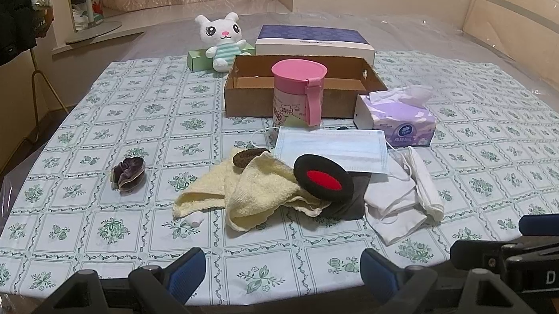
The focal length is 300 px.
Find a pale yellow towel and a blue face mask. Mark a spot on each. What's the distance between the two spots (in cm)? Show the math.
Pale yellow towel: at (250, 193), depth ≈ 37.2 cm
Blue face mask: at (358, 150), depth ≈ 44.6 cm
Difference in the image plane ≈ 16.9 cm
Depth difference = 44.6 - 37.2 = 7.4 cm
Straight-line distance = √(difference in the image plane² + depth difference²) = √(16.9² + 7.4²) = 18.4 cm
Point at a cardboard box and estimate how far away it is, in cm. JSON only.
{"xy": [349, 76], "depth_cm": 74.7}
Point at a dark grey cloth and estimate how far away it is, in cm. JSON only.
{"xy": [349, 211], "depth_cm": 39.9}
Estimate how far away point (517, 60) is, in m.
1.218
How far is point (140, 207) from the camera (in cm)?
40.0
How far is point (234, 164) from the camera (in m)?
0.429
